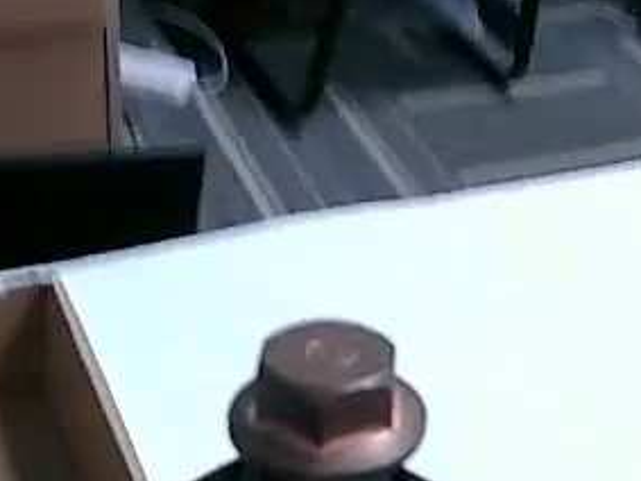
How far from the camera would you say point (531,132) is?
2.13 meters

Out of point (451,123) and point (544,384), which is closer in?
Point (544,384)

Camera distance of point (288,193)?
1.88 meters

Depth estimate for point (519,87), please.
2.26 meters

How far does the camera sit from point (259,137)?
2.02 meters

